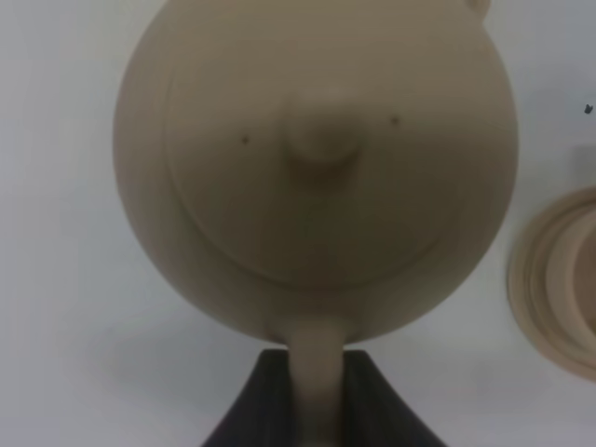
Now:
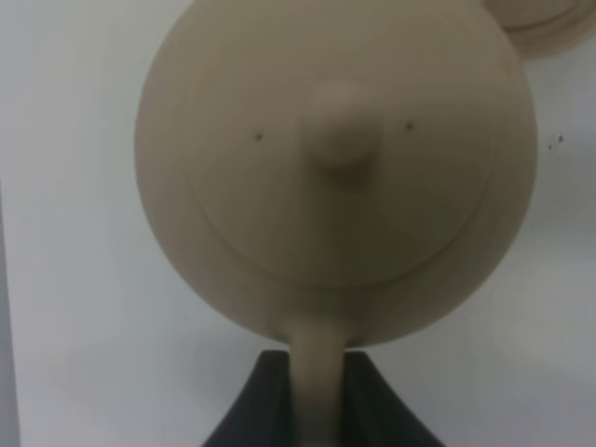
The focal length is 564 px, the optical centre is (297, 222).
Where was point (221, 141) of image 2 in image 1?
[204, 31]
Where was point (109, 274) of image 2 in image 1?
[22, 171]
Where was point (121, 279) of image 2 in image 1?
[34, 177]
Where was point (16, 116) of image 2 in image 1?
out of view
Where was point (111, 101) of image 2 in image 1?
[51, 14]
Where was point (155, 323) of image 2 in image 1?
[64, 219]
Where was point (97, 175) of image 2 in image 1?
[24, 79]
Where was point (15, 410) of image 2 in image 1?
out of view
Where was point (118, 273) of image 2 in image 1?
[32, 171]
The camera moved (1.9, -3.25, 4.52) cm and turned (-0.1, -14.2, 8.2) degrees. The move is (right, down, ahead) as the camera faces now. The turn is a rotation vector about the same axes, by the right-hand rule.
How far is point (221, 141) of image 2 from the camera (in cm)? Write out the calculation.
In image 1: (204, 31)
Lens distortion: small
Without the rotation = (204, 31) rotated by (0.1, 14.2, -8.2) degrees = (318, 38)
Disparity in y = 38 - 141 = -103 px
Pixels from centre = 38 - 222 = -184 px
Depth = (focal length * move down - pixels from centre * move ahead) / disparity = (564 * (-3.25) - (-184) * 4.52) / (-103) = (-1833 - (-831.68)) / (-103) = -1001.32 / (-103) = 9.7 cm
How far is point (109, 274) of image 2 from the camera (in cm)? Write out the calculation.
In image 1: (22, 171)
Lens distortion: small
Without the rotation = (22, 171) rotated by (0.1, 14.2, -8.2) degrees = (175, 201)
Disparity in y = 201 - 274 = -73 px
Pixels from centre = 201 - 222 = -21 px
Depth = (focal length * move down - pixels from centre * move ahead) / disparity = (564 * (-3.25) - (-21) * 4.52) / (-73) = (-1833 - (-94.92)) / (-73) = -1738.08 / (-73) = 23.8 cm
